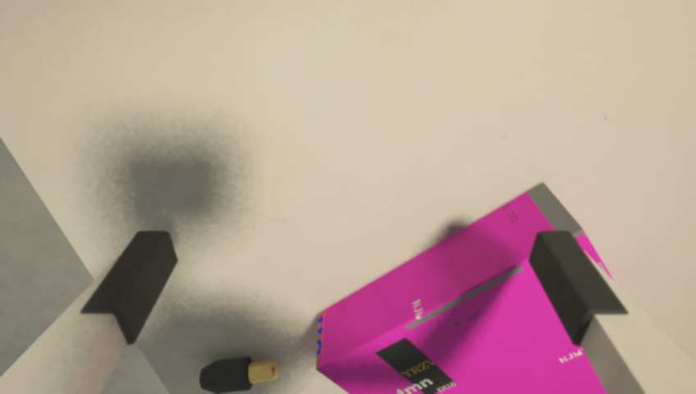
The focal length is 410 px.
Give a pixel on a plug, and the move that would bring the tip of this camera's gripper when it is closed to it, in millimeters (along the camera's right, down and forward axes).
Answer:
[236,374], offset (-54, 70, 76)

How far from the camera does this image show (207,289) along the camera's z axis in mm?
182

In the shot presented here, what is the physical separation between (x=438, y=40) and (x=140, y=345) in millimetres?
192

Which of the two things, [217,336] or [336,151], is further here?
[217,336]

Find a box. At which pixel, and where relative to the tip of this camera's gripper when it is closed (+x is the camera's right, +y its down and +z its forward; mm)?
(462, 316), offset (40, 29, 31)

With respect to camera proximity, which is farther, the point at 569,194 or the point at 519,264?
the point at 569,194

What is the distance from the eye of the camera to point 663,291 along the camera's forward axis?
0.190 meters

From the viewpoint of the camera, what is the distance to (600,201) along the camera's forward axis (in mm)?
162

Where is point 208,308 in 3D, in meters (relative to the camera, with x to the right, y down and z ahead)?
(-0.064, 0.051, 0.188)

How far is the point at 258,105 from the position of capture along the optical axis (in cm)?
13.7

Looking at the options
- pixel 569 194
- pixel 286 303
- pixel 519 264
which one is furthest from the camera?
pixel 286 303

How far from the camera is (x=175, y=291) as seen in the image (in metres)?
0.182

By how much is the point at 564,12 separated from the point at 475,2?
28 millimetres

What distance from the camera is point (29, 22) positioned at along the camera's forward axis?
0.122 m

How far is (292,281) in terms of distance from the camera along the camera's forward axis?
180mm

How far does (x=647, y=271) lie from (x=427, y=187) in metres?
0.113

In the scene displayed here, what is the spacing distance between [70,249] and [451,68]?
1323 mm

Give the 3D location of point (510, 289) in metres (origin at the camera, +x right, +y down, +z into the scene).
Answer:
(0.057, 0.032, 0.143)

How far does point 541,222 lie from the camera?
0.143 meters
